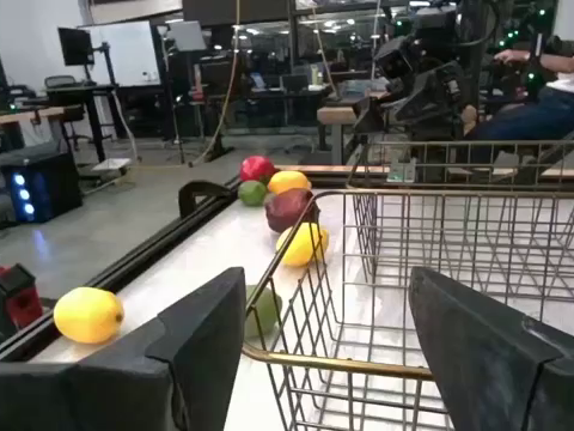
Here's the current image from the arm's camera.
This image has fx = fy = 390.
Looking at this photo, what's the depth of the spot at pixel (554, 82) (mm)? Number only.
2129

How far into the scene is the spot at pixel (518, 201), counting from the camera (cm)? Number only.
64.5

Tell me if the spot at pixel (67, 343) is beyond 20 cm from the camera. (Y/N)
Y

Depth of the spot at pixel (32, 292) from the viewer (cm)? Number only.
159.7

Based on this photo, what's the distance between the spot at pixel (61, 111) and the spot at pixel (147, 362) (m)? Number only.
3.995

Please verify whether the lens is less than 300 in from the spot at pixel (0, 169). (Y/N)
Y

